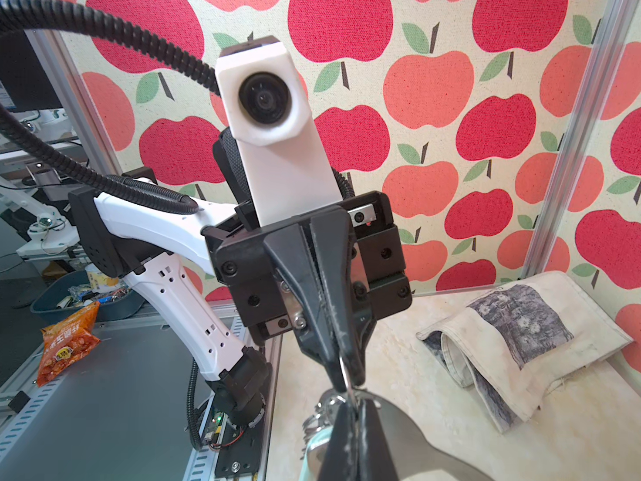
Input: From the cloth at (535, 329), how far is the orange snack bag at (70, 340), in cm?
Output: 101.2 centimeters
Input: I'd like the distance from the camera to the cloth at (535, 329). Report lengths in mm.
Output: 607 millimeters
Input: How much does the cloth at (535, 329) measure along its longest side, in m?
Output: 0.346 meters
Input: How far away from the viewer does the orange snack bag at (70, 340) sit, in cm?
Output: 65.4 centimeters
